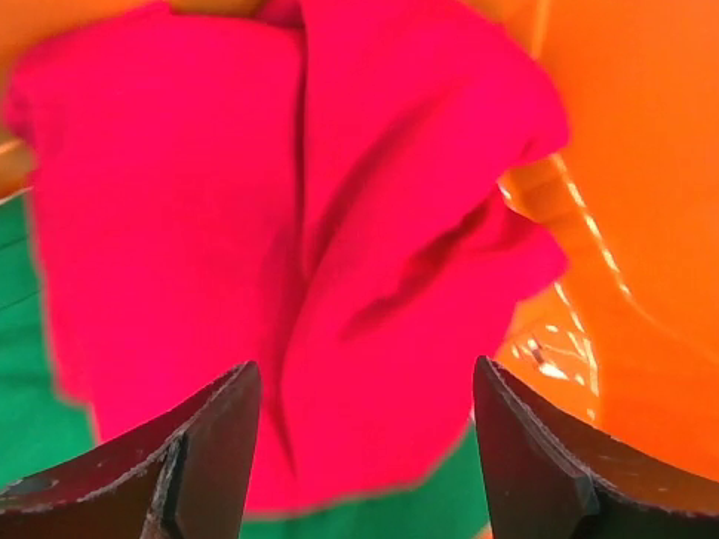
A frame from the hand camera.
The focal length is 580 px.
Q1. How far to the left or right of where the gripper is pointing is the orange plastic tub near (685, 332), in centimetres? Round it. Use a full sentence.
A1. Measured left/right from the fingertips, the orange plastic tub near (685, 332) sits 13 centimetres right.

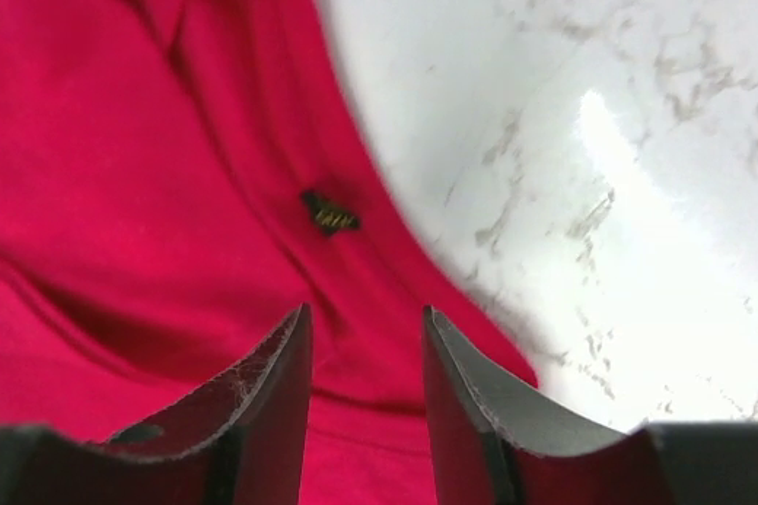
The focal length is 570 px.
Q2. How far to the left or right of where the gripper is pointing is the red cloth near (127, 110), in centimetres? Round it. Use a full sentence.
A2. Measured left/right from the fingertips, the red cloth near (127, 110) sits 8 centimetres left.

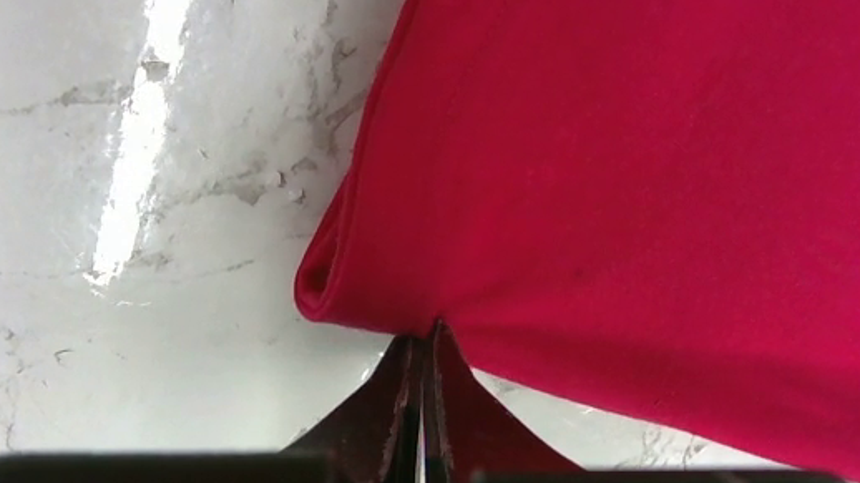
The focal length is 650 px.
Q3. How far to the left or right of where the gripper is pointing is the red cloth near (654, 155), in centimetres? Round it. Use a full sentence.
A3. Measured left/right from the fingertips, the red cloth near (654, 155) sits 5 centimetres right.

